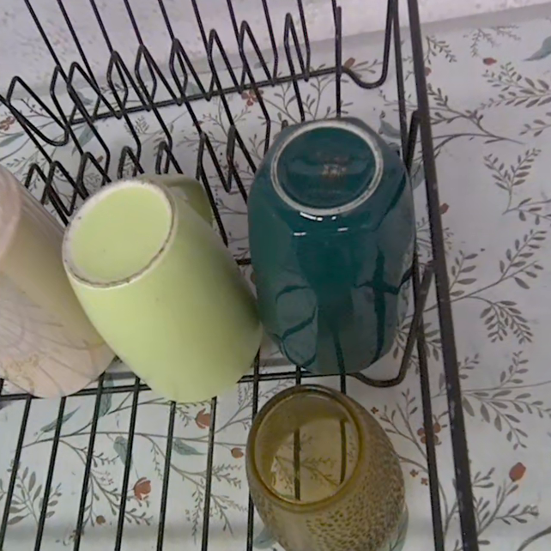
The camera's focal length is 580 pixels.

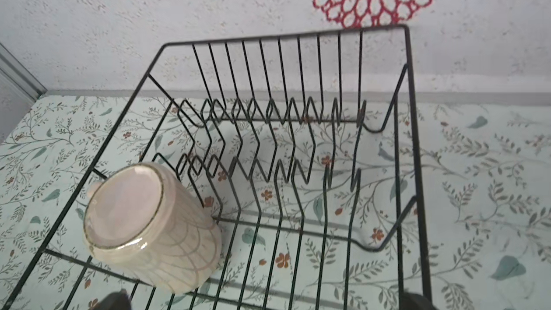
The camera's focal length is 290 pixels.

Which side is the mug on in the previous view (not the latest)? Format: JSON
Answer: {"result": "left"}
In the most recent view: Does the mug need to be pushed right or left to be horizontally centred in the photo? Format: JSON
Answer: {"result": "right"}
